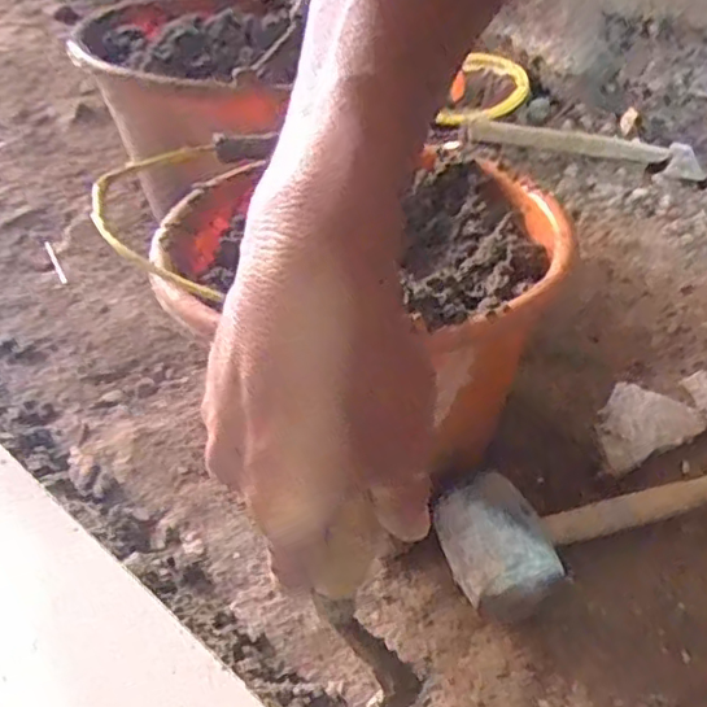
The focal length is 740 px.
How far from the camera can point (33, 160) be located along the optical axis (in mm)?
1152

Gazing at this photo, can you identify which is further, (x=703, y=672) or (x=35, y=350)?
(x=35, y=350)

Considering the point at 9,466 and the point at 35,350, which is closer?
the point at 9,466

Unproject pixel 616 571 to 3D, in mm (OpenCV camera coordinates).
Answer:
(198, 164, 514)

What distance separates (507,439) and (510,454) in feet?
0.061

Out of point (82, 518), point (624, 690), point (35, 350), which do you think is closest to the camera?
point (624, 690)

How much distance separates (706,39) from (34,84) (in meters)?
1.011

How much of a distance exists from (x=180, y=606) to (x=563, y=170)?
776 mm

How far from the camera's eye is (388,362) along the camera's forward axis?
234mm

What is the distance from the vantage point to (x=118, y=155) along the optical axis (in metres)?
1.162

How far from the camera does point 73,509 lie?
1.903 feet

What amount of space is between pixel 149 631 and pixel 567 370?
44.3cm

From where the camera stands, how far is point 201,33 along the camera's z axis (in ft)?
2.751

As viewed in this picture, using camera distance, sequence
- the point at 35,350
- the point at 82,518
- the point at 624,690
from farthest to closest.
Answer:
the point at 35,350, the point at 82,518, the point at 624,690

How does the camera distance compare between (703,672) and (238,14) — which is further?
(238,14)

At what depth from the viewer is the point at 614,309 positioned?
773 millimetres

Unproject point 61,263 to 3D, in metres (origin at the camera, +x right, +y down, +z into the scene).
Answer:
(-0.320, -0.087, 0.912)

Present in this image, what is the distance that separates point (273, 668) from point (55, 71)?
1161 millimetres

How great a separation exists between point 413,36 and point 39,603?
1.424 feet

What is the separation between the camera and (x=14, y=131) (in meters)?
1.229

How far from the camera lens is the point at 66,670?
18.25 inches

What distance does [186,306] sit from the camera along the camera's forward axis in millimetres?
486

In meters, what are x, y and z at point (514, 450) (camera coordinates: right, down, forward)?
(0.143, 0.088, 0.631)
